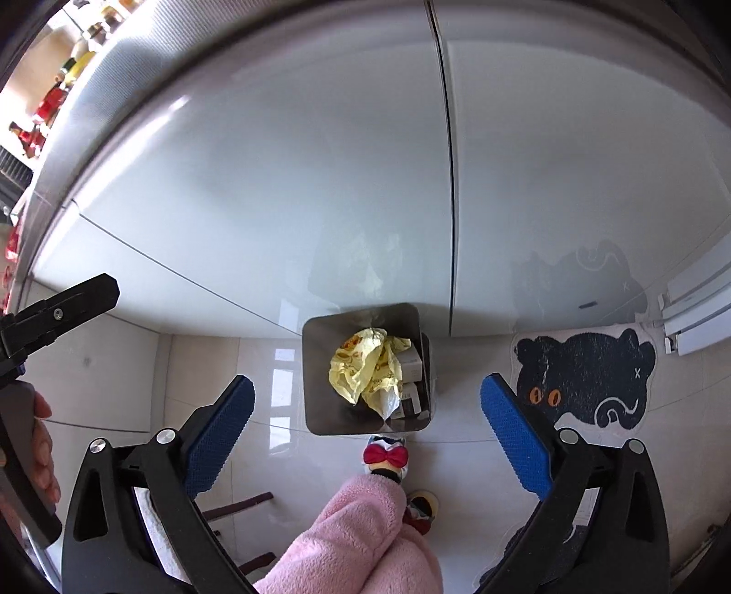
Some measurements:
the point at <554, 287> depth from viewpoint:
35.7 centimeters
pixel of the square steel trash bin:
<320, 366>
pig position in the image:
no pig visible
